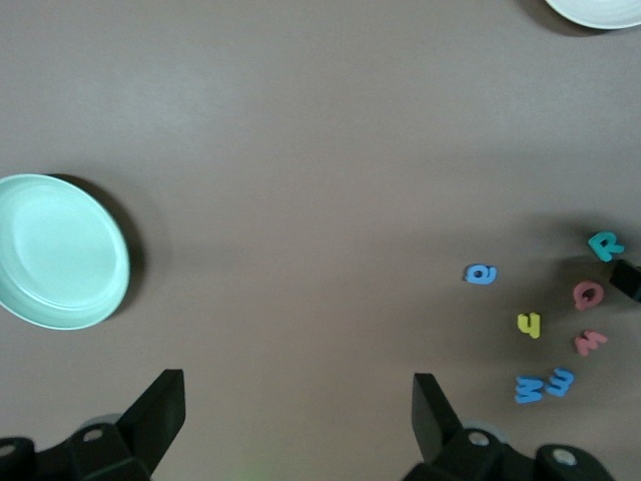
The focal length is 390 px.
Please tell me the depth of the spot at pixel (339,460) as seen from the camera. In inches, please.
In this image, the depth of the spot at pixel (339,460) is roughly 22.6 in.
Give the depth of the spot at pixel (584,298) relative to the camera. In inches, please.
In this image, the depth of the spot at pixel (584,298) is roughly 18.8 in.
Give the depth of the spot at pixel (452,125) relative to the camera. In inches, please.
The depth of the spot at pixel (452,125) is 16.9 in.
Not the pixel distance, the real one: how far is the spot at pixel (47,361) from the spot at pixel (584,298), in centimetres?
The vector from the spot at pixel (47,361) to the spot at pixel (584,298) has a length of 72.3 cm.
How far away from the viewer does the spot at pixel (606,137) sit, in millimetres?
From the viewpoint of this photo, the spot at pixel (606,137) is 427 mm away.
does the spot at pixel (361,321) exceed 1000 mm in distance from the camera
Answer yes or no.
no
